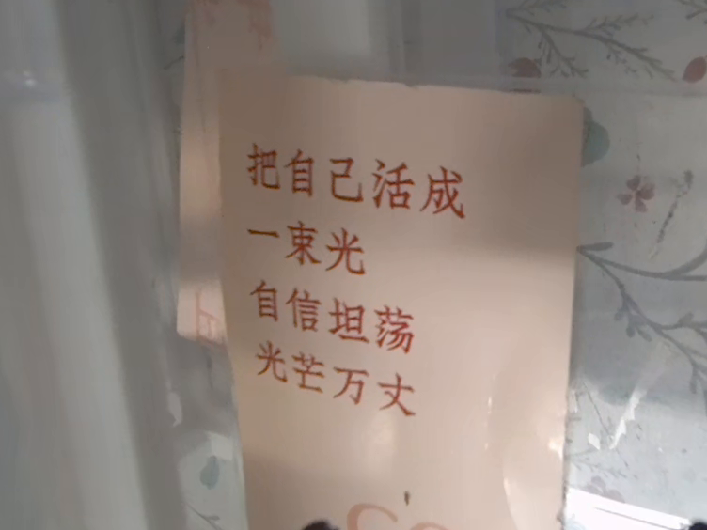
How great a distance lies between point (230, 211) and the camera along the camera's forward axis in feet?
0.535

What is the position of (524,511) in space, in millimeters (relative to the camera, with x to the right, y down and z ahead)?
(38, 50, 139)

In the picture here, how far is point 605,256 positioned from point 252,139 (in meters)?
0.110

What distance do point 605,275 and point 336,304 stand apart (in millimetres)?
91

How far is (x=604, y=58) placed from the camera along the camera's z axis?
0.566 feet

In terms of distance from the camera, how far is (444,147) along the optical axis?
0.124 meters

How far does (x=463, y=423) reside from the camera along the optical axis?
0.141 metres

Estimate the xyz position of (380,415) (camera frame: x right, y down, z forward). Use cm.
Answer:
(0.8, 3.2, 15.4)

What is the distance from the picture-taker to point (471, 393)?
0.137 meters

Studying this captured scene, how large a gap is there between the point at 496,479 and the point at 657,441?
0.284ft

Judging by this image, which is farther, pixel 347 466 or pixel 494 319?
pixel 347 466

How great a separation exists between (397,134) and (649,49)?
8.8 centimetres

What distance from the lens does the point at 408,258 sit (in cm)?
13.6

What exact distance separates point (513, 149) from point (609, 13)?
0.276ft

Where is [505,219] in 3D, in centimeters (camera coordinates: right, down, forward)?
(3.0, -0.8, 12.0)

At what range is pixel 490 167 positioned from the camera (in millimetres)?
119

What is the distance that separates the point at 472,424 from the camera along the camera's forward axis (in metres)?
0.139

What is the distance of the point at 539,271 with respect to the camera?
11.8cm

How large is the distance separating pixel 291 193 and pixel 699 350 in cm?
12.8
